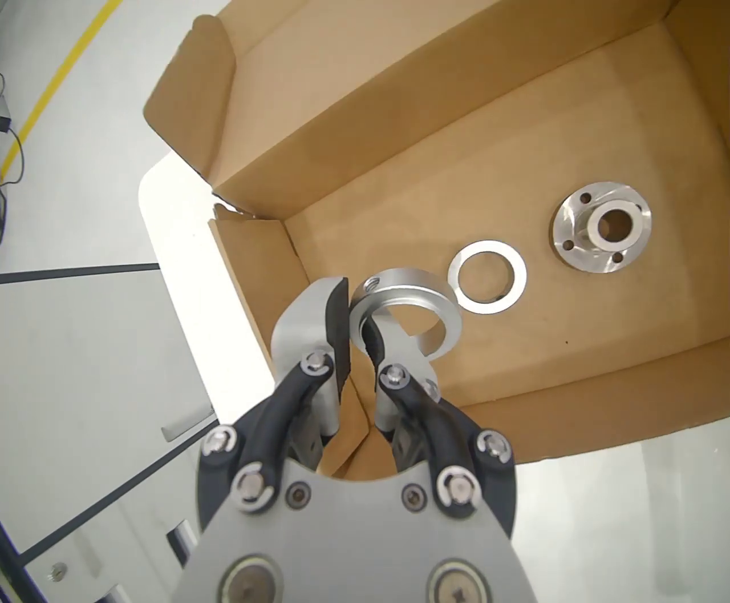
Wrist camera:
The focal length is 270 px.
Question: depth check: pixel (398,300) vs pixel (270,68), which is farther
Answer: pixel (270,68)

Question: Tell me how far into the scene pixel (572,73) sits, measured from the camera.
Answer: 157mm

Question: what is distance of pixel (575,109) to the camera
Answer: 161mm

